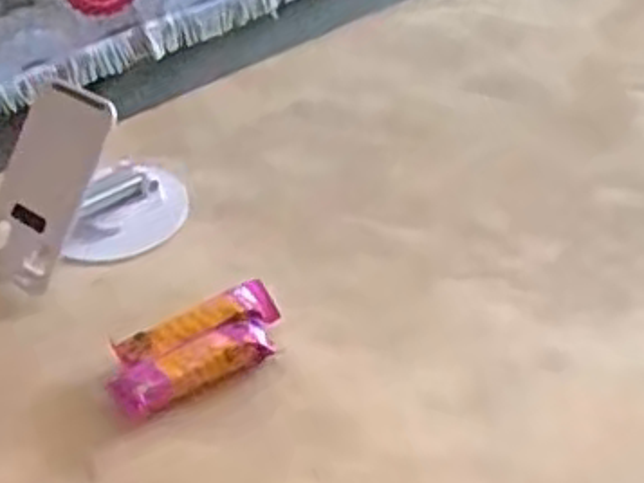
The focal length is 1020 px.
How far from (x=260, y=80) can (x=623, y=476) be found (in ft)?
1.333

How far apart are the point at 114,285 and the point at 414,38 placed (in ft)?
1.118

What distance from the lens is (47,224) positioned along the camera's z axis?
1.935 feet

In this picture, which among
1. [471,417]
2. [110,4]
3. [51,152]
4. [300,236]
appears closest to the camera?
[471,417]

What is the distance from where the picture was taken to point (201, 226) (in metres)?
0.635

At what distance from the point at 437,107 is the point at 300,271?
224 mm

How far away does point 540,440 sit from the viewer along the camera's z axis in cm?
51.6

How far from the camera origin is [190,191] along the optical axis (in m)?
0.646

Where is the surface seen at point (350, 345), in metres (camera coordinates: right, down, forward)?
(0.016, 0.057, 0.572)

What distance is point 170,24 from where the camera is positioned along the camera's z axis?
1360mm

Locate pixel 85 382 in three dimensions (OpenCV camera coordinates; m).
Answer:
(-0.126, 0.076, 0.543)

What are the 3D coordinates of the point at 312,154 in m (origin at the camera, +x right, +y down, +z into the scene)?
(-0.007, -0.064, 0.738)

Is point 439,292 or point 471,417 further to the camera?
point 439,292

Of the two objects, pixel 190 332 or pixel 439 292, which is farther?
pixel 439 292

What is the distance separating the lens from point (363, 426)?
52.5 centimetres

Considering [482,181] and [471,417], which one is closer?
[471,417]

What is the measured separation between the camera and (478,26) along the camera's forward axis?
813 mm

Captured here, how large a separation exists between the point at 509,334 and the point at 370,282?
0.286 feet

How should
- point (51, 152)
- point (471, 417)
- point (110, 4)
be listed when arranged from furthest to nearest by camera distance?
1. point (110, 4)
2. point (51, 152)
3. point (471, 417)

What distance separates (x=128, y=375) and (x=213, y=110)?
0.914 feet

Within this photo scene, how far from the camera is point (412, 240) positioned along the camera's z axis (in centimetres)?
65.9

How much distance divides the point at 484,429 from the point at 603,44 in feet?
1.350

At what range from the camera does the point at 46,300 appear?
1.912 ft
